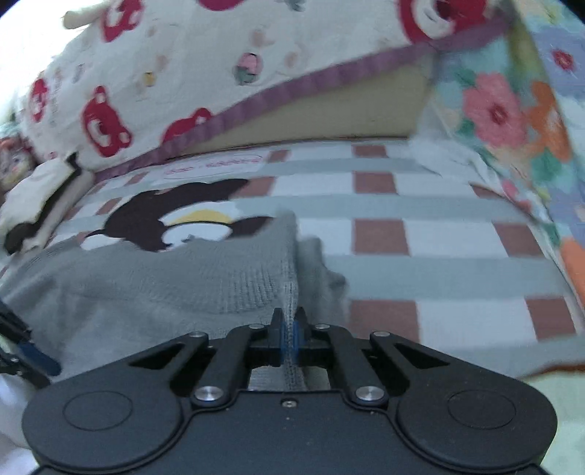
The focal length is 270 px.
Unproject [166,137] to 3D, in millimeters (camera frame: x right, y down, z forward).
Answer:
(-333, -323, 648)

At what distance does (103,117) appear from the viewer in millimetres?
629

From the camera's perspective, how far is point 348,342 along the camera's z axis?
0.08m

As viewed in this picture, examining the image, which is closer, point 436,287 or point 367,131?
point 436,287

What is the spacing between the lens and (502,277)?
0.24 metres

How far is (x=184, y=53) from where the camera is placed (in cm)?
48.4

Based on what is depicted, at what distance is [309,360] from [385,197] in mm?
343

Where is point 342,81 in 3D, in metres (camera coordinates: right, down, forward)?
(0.110, -0.349, 0.460)

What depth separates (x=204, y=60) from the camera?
0.49m

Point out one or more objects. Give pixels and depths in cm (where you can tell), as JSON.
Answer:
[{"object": "grey garment", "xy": [164, 288]}, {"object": "checked sheet", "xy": [420, 204], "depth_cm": 35.2}]

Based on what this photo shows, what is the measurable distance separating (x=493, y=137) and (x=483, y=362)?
460 mm

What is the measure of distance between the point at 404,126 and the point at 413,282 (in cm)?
42.5

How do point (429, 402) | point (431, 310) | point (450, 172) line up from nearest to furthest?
point (429, 402) < point (431, 310) < point (450, 172)

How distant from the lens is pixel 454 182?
1.239 feet

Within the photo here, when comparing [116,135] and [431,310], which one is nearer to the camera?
[431,310]

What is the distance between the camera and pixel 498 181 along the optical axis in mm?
340

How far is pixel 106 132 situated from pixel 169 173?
351mm

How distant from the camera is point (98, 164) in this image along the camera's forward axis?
0.74 meters
